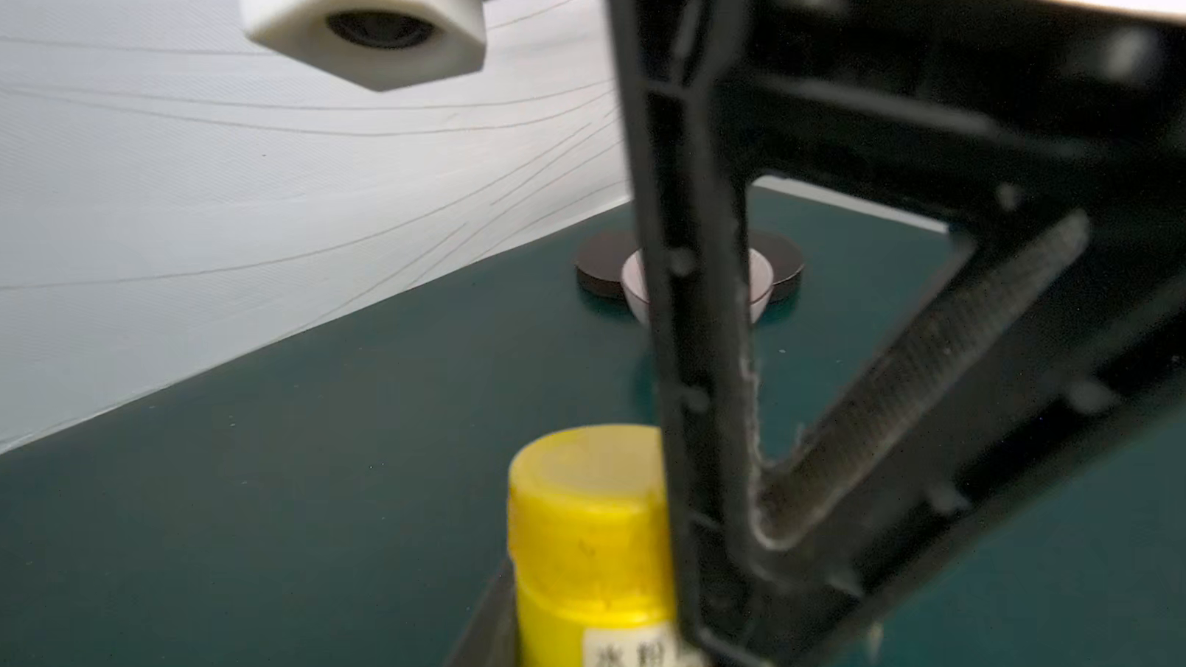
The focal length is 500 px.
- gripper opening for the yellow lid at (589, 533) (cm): 2.4
